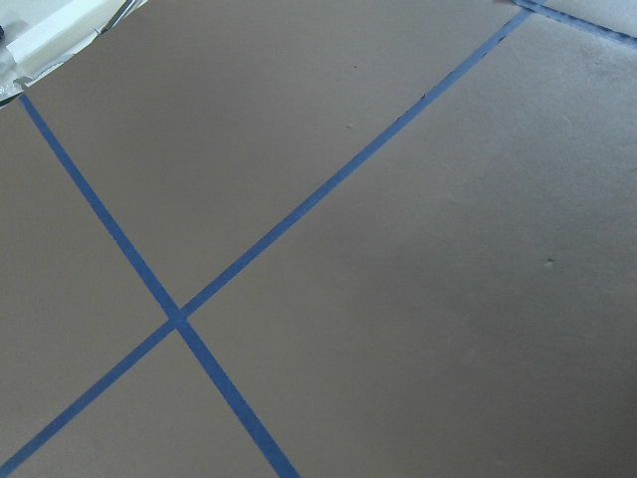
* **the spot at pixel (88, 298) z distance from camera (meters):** 0.376
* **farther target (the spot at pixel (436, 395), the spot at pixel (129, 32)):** spot at pixel (129, 32)
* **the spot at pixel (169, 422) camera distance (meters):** 0.308
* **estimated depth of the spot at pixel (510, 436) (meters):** 0.254
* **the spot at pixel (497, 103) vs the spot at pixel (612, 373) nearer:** spot at pixel (612, 373)
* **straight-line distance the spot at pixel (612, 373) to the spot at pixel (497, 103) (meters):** 0.214
